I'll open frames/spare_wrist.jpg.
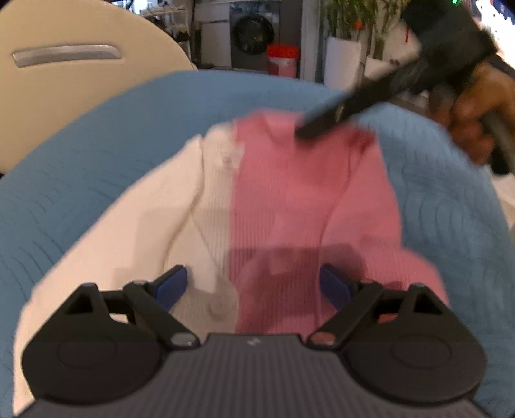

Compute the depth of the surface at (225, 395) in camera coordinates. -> approximately 0.044 m
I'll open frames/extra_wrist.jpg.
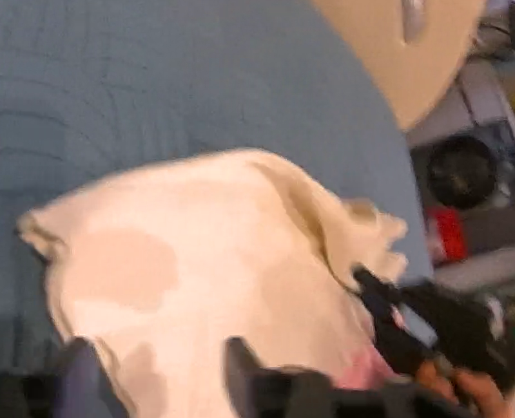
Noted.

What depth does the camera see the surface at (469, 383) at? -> approximately 0.368 m
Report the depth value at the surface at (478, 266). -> approximately 2.391 m
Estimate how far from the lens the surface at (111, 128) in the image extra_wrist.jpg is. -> approximately 0.267 m
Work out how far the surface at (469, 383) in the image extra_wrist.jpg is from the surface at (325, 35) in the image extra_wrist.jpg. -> approximately 0.612 m
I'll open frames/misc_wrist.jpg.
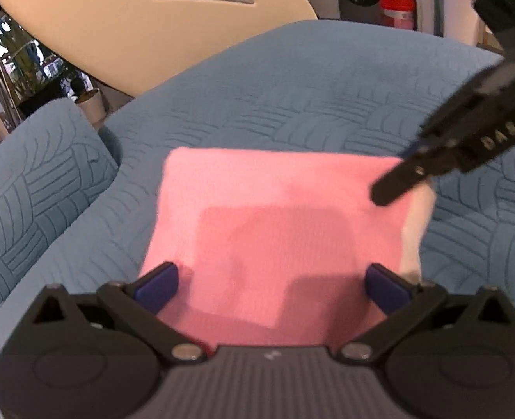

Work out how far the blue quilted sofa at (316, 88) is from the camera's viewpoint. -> approximately 0.443 m
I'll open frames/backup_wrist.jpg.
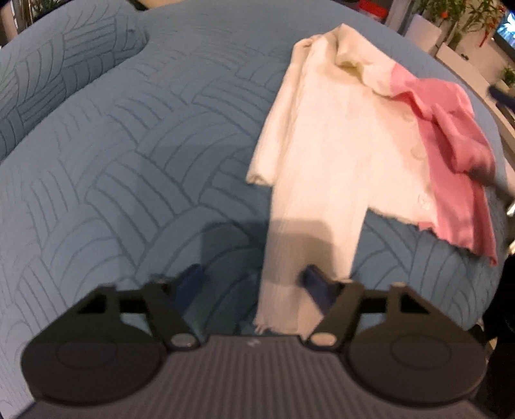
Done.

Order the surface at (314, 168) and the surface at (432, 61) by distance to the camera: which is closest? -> the surface at (314, 168)
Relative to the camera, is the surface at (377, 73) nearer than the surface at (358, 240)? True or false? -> false
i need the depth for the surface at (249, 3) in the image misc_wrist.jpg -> approximately 0.813 m
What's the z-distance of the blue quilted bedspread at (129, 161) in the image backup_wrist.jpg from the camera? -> approximately 0.197 m
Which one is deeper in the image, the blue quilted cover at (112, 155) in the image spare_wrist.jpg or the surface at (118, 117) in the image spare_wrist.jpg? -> the surface at (118, 117) in the image spare_wrist.jpg
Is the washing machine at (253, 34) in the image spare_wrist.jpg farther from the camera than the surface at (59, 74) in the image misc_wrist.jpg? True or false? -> true
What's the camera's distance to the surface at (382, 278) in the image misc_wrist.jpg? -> approximately 0.114 m
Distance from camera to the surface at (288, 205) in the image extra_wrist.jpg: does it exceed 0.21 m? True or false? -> true
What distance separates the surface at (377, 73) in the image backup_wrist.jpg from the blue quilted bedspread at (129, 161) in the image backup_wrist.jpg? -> approximately 0.345 m
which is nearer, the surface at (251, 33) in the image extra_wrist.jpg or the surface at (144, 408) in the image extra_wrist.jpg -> the surface at (144, 408) in the image extra_wrist.jpg
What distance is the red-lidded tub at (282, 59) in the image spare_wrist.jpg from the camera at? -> approximately 1.787 m
